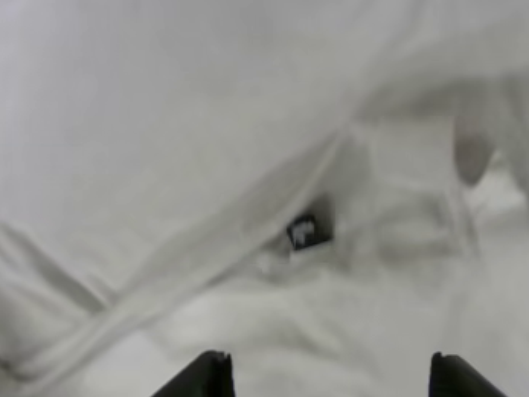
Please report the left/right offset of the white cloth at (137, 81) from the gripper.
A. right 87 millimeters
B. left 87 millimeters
B
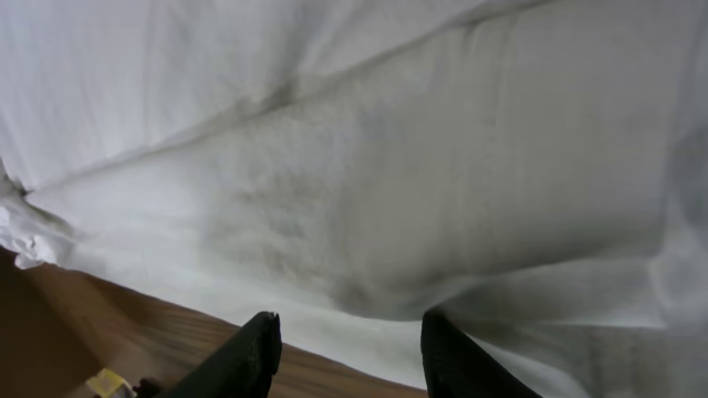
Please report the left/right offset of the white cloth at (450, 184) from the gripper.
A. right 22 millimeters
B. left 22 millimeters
A
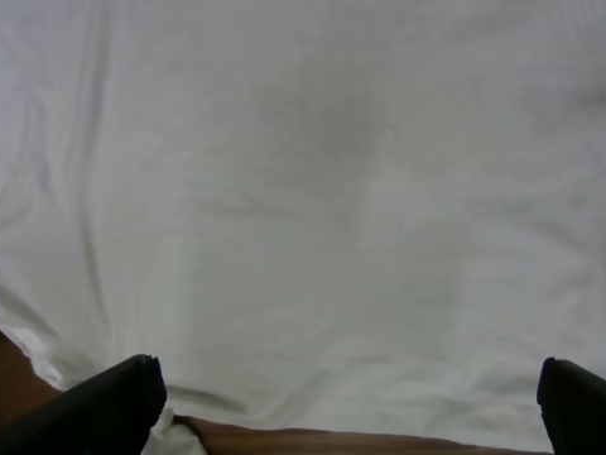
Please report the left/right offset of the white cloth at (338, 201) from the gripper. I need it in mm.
Left 7 millimeters
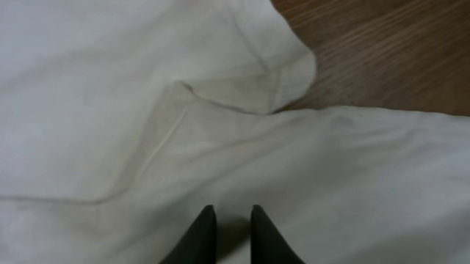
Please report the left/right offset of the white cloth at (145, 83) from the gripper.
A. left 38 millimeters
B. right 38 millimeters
A
